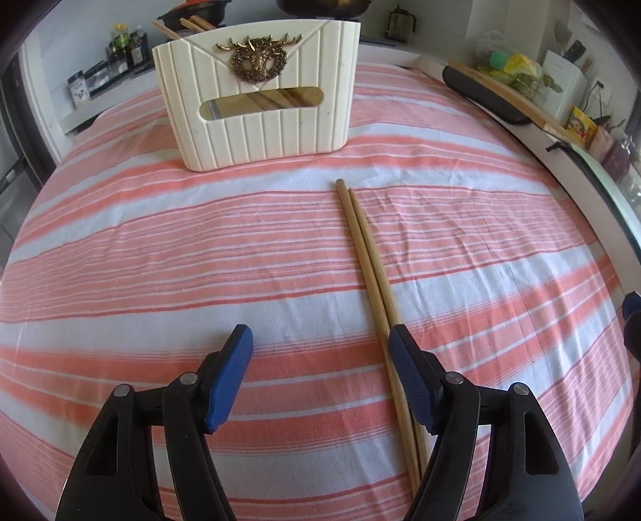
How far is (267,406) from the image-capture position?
10.5 centimetres

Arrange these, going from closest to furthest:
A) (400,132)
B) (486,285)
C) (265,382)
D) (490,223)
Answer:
(265,382) → (486,285) → (490,223) → (400,132)

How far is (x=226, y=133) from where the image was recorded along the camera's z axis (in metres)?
0.172

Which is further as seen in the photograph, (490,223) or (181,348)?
(490,223)

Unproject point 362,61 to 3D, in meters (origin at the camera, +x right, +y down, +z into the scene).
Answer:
(0.113, -0.522, 0.467)

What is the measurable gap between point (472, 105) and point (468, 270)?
1.542ft

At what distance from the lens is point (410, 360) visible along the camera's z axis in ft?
0.289

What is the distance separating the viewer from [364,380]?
0.374ft

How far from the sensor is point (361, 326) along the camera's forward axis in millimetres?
130

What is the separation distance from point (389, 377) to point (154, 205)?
21.4 centimetres

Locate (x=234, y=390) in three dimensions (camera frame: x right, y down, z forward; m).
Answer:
(-0.034, 0.051, 0.087)

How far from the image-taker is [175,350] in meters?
0.116

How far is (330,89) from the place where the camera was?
0.521ft

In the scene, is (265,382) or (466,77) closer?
(265,382)

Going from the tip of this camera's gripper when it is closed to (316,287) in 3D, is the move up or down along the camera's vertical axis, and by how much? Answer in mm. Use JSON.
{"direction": "up", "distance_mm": 22}

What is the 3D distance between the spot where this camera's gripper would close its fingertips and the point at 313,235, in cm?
6.2

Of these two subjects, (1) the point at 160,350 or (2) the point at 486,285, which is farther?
(2) the point at 486,285

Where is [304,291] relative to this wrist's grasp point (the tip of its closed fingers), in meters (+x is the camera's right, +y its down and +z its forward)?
(-0.008, -0.020, 0.009)

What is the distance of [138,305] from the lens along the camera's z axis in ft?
0.418

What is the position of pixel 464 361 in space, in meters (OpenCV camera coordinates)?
(0.085, 0.057, 0.119)

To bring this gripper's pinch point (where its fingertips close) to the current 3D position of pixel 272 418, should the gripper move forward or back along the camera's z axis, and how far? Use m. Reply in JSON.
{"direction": "back", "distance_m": 0.029}

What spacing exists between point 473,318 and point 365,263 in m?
0.080

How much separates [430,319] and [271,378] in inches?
3.72

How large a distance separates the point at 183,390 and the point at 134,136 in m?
0.358

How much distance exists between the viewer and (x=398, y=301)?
139 mm

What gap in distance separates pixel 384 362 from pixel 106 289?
192 millimetres

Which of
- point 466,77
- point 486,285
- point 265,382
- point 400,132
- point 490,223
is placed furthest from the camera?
point 466,77
